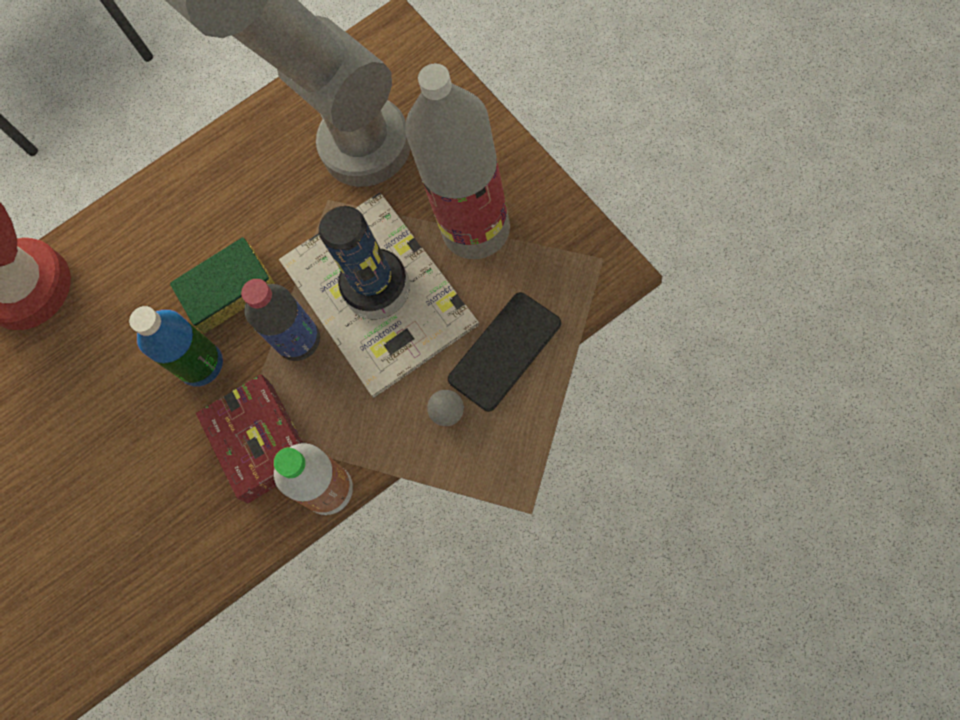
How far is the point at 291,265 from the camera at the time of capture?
45.70 inches

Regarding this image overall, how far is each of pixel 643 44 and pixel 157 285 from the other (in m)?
1.440

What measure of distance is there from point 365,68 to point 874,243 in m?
1.336

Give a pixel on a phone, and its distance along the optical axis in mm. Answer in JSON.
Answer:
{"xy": [504, 351], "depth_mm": 1086}

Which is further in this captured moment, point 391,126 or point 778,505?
point 778,505

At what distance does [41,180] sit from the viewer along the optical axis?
226.4 centimetres

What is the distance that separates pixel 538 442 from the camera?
41.43 inches

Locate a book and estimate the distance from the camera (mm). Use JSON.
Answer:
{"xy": [395, 333], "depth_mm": 1111}

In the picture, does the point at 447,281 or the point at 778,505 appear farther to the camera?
the point at 778,505

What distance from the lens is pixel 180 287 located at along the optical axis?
114.6 cm

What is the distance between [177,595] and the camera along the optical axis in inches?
41.27

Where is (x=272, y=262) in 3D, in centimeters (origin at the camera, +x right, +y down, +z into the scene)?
(-27.1, -12.7, 117.9)

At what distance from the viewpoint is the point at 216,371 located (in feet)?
3.701

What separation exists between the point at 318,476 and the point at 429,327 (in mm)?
247

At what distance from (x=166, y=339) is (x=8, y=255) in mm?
244

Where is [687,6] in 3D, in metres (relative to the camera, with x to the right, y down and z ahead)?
(0.504, -0.859, 2.192)

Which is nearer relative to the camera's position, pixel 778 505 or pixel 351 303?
pixel 351 303

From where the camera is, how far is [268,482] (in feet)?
3.444

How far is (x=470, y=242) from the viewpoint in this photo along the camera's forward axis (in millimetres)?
1097
